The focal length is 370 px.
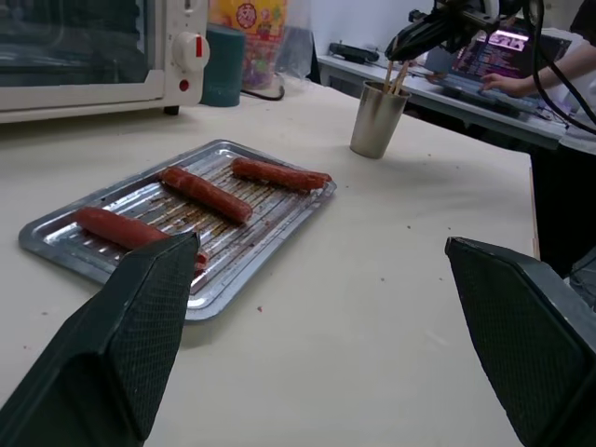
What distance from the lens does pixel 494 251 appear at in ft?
0.276

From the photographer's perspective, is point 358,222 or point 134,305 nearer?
point 134,305

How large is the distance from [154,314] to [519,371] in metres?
0.072

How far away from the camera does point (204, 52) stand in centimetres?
39.3

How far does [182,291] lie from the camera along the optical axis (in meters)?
0.090

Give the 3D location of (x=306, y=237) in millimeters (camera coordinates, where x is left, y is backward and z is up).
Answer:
(-10, -284, -7)

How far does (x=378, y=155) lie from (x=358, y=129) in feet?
0.140

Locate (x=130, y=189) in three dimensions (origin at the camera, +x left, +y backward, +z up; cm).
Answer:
(12.3, -27.7, 2.9)

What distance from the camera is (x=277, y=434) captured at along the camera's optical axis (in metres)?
0.153

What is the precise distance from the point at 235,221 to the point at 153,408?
211mm

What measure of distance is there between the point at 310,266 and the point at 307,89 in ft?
1.859

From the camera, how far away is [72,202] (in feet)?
0.790

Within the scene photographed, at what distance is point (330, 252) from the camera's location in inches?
10.77

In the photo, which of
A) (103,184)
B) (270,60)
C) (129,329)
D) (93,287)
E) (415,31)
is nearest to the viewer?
(129,329)

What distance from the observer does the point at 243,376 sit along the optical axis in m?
0.172

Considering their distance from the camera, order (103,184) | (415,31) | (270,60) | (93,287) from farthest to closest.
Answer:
(270,60) > (415,31) > (103,184) > (93,287)

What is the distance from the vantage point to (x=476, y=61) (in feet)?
4.305

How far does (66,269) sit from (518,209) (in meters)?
0.471

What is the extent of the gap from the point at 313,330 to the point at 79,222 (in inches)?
6.24

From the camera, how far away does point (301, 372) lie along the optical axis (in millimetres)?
182

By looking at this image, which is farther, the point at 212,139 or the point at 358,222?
the point at 212,139

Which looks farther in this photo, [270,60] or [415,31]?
[270,60]

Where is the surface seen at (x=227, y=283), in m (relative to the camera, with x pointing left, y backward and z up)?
(0.038, -0.209, -0.032)
